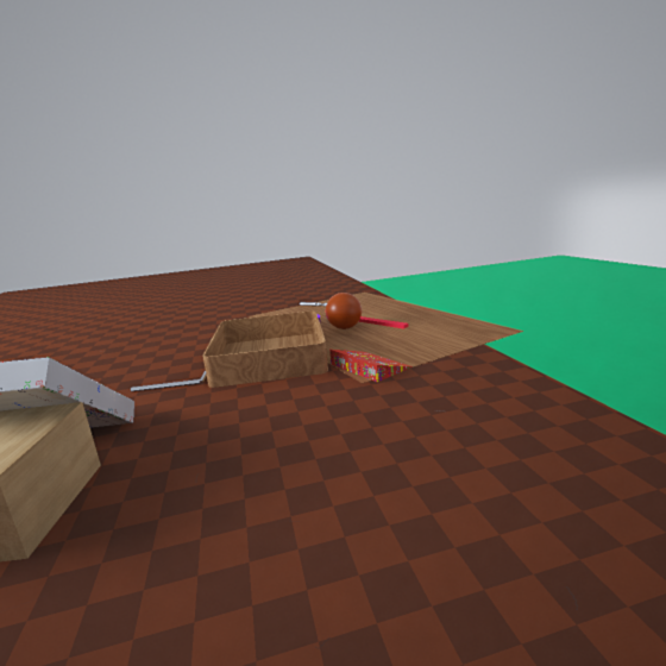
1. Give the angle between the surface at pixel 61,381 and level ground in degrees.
90°
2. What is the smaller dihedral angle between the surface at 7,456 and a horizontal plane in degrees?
0°
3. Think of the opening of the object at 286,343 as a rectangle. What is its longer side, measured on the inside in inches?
6 in
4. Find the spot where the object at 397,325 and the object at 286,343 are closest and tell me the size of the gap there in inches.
3 in
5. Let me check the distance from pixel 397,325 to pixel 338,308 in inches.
4 in
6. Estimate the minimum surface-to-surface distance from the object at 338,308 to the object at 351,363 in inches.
4 in
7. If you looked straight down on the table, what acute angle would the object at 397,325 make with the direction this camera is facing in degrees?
46°
